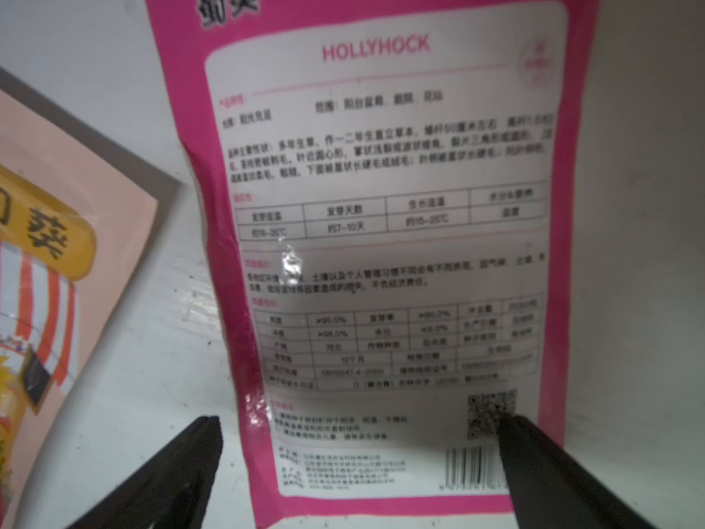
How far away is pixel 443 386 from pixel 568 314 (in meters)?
0.04

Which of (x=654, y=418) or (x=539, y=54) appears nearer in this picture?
(x=539, y=54)

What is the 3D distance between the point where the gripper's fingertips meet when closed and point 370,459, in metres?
0.02

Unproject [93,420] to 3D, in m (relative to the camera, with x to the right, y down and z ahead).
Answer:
(-0.098, 0.055, 0.114)

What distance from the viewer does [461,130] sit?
0.267 feet

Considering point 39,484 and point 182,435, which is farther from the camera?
point 39,484

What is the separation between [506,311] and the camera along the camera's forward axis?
0.311 ft

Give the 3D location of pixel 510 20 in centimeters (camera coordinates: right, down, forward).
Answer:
(4.1, -5.9, 7.5)

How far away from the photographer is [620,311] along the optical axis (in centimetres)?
9.2

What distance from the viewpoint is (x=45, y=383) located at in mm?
111

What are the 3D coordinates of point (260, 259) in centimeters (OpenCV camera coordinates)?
(-2.9, -0.2, 9.5)

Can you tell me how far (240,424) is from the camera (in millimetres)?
111

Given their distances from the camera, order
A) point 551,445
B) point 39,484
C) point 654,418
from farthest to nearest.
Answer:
1. point 39,484
2. point 654,418
3. point 551,445

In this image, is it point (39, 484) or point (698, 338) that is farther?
point (39, 484)

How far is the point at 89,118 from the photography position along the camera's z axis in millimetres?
88

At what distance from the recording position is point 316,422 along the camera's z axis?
10.9 centimetres

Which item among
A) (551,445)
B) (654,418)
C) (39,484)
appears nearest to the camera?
(551,445)

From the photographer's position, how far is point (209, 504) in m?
0.12

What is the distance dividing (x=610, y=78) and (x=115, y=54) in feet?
0.45

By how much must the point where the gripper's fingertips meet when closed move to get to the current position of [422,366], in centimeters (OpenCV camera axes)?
(2.2, -1.7, 0.6)

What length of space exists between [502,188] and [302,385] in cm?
8.8

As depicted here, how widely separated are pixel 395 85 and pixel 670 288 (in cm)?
10.1

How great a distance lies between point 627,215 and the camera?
85 millimetres

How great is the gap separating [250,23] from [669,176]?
0.402 ft

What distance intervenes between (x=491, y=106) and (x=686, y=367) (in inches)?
3.98

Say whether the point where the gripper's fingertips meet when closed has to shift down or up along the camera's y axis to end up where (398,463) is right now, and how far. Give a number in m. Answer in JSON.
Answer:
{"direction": "down", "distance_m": 0.019}

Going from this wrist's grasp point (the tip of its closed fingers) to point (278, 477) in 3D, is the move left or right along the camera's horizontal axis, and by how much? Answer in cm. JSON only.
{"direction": "left", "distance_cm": 3.1}
